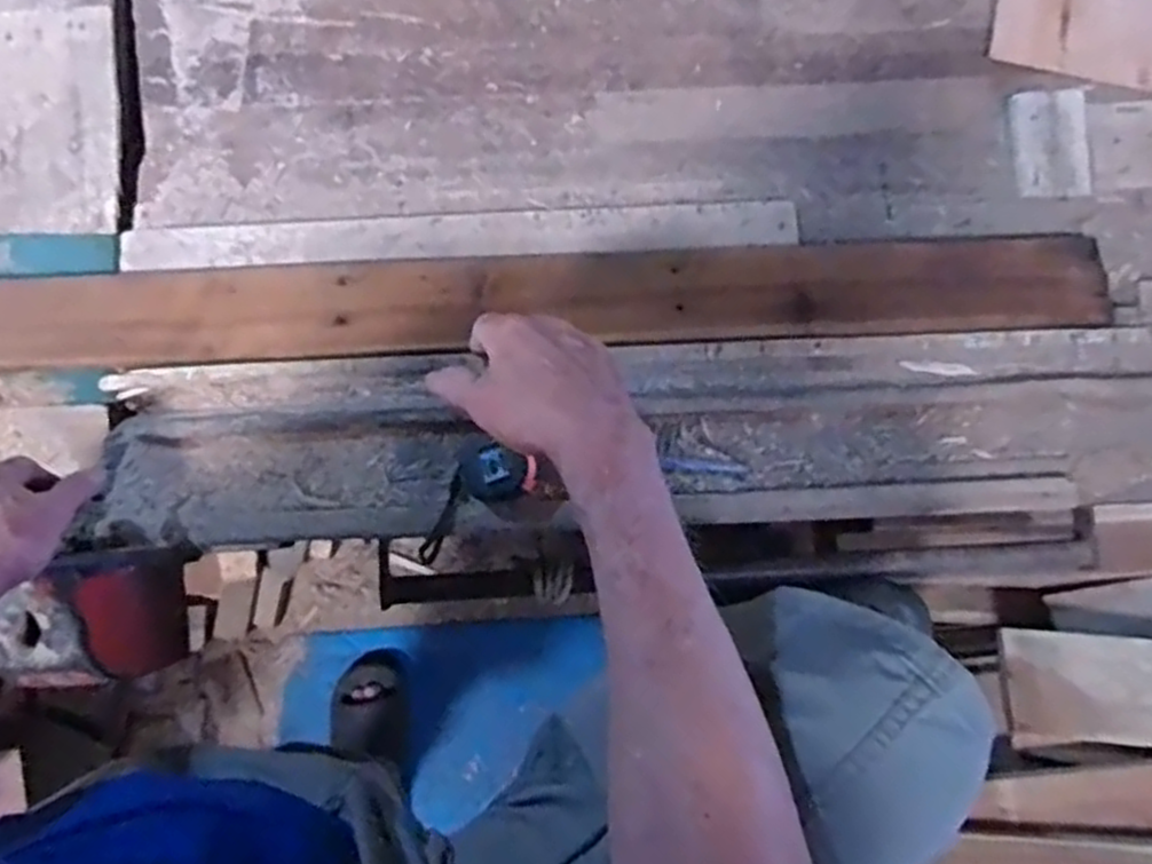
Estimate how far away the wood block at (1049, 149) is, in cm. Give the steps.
Edges: (1051, 91), (1050, 197)
Actual span: about 10.5 cm
Span in the image = sqrt((1051 - 1050)^2 + (197 - 91)^2) = 106 px
Focal length: about 840 px
Depth = focal length * actual span / span in the image = 840 * 10.5 / 106 = 83.2 cm
